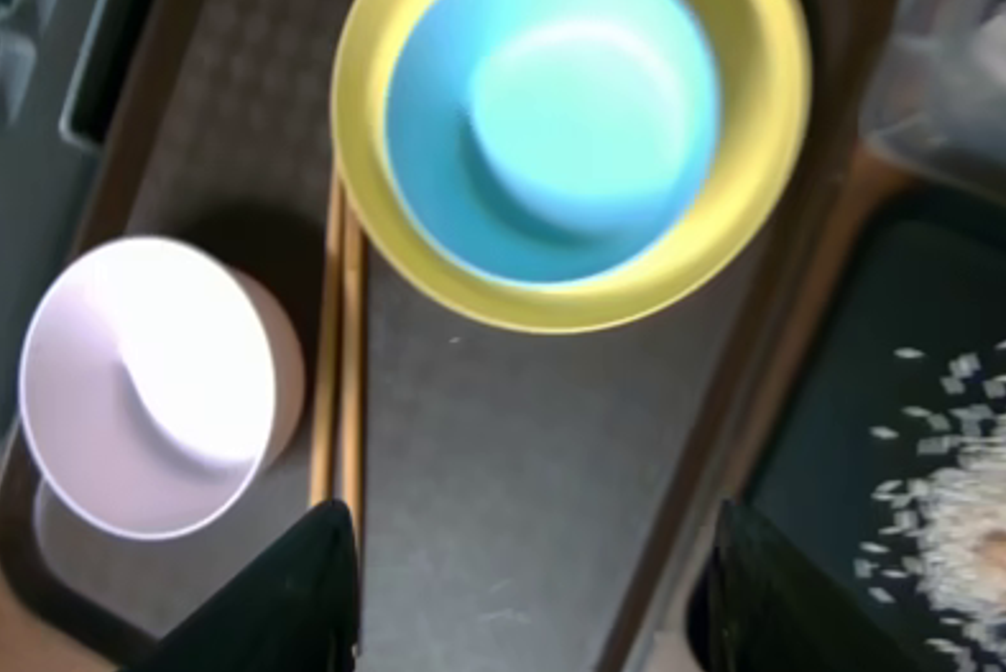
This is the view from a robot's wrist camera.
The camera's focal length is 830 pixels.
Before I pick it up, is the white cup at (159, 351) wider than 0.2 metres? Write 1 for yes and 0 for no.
0
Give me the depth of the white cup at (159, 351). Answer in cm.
37 centimetres.
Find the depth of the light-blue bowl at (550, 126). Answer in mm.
336 millimetres.
